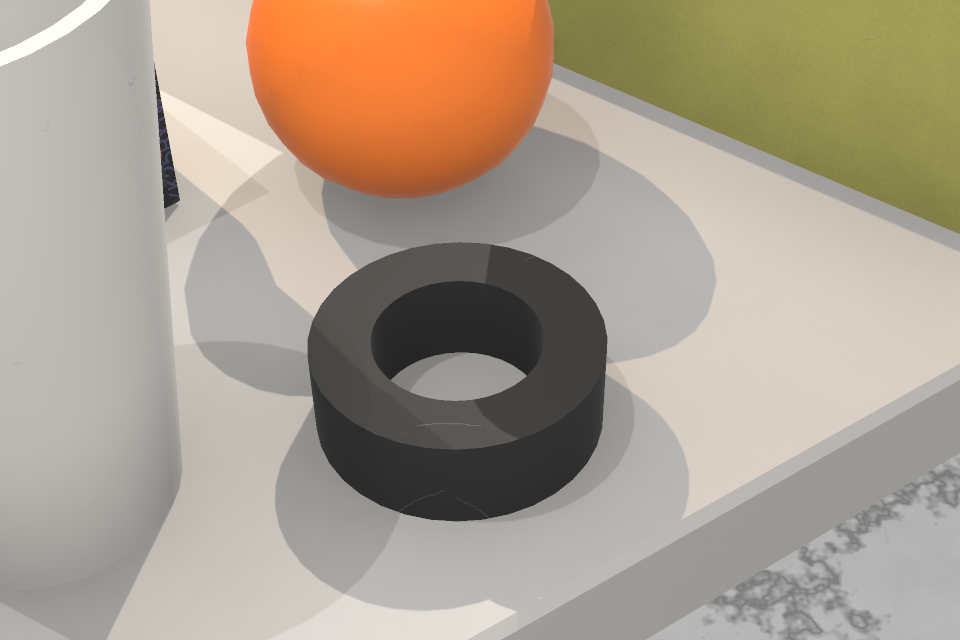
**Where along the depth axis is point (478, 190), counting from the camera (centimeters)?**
It's about 34.2 centimetres away.

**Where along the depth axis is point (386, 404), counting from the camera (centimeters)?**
It's about 26.7 centimetres away.

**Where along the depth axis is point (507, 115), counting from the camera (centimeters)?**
It's about 31.3 centimetres away.

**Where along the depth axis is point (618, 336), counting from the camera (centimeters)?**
It's about 30.7 centimetres away.

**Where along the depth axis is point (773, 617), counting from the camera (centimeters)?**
It's about 129.1 centimetres away.

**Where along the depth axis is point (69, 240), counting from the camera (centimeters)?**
It's about 21.2 centimetres away.

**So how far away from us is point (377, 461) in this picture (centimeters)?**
It's about 26.7 centimetres away.

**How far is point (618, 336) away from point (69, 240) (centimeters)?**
The distance is about 12.8 centimetres.

